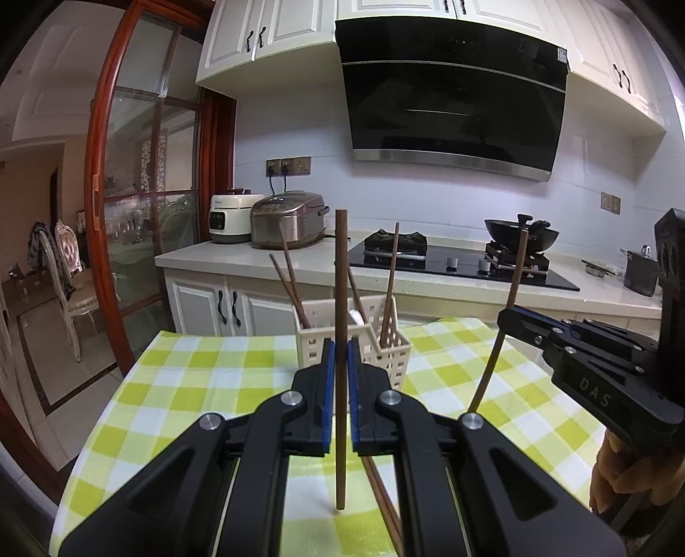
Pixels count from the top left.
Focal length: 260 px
**Along the viewing direction, how far away is the counter at pixel (381, 278)? No need to be exact.**
26 inches

**Which of the white slotted basket at pixel (315, 343) and the green checked tablecloth at pixel (206, 386) is the camera farther from?**
the green checked tablecloth

**Compute the depth difference, the point at (307, 156) minus the point at (520, 133). No need to be exact.**
18 inches

**From the camera's viewpoint, is the point at (308, 188) closer in than the point at (365, 255)? Yes or no?**
no

